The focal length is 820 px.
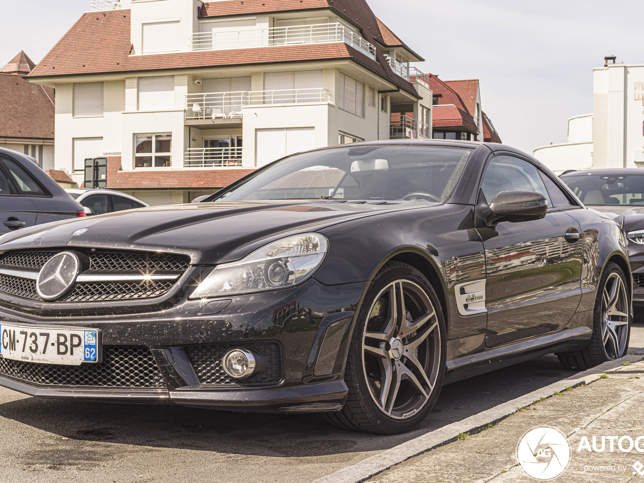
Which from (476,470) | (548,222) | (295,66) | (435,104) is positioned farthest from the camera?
(435,104)

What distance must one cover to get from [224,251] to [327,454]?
3.07 feet

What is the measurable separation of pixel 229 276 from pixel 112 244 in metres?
0.56

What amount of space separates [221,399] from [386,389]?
83 cm

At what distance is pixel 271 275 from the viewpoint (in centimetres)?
327

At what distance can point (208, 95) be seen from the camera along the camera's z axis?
3981 cm

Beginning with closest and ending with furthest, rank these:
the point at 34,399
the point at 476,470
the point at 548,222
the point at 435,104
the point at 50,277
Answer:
the point at 476,470, the point at 50,277, the point at 34,399, the point at 548,222, the point at 435,104

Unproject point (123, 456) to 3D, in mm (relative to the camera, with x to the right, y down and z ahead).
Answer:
(-805, 869, 3295)

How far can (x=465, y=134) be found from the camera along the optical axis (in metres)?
61.9

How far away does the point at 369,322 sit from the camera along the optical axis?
361cm

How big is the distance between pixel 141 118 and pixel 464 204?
37.0 metres

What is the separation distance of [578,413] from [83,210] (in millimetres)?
4596

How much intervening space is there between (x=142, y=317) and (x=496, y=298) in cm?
200

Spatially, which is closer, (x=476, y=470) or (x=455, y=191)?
(x=476, y=470)

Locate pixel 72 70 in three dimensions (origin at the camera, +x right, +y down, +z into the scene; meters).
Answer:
(-12.77, -8.77, 41.63)

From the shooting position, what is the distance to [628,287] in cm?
629

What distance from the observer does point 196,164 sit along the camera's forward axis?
39.8 metres

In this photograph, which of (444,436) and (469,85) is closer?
(444,436)

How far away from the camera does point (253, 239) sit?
3.43 meters

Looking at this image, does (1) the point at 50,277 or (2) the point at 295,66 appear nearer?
(1) the point at 50,277

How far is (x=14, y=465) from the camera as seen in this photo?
313cm

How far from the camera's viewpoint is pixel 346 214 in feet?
12.6

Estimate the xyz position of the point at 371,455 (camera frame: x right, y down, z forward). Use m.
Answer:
(0.20, 0.87, 3.34)
